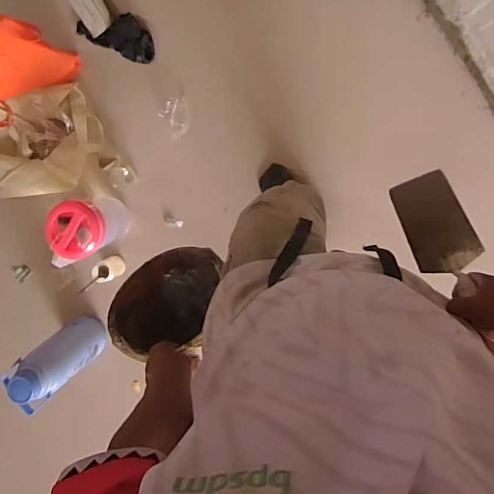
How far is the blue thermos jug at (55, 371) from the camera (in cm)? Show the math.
Edges: (10, 400), (100, 320)
Real size ≈ 35.3 cm
Size in the image = √((100 - 10)² + (400 - 320)²) = 120 px
Focal length ≈ 450 px
Distance = focal length · real size / size in the image = 450 · 35.3 / 120 = 132.4 cm
